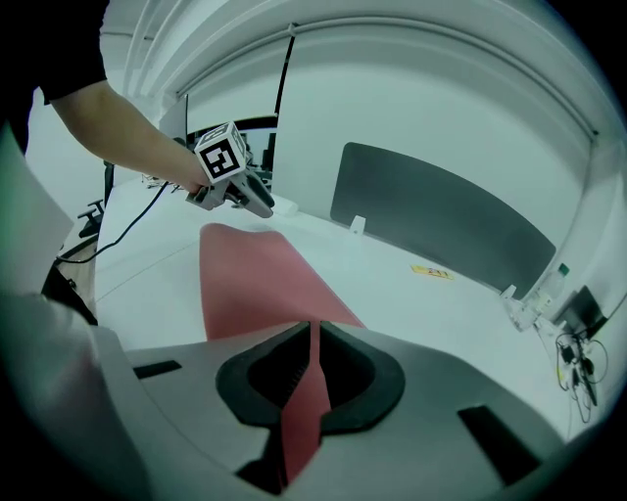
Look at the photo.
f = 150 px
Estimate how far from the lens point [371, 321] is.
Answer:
Approximately 209 mm.
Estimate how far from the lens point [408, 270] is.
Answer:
Approximately 333 mm.
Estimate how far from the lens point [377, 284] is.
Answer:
Approximately 281 mm.
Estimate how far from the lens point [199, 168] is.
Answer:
Approximately 206 mm.
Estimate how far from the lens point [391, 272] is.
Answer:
Approximately 318 mm.
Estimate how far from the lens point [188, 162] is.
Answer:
Approximately 198 mm.
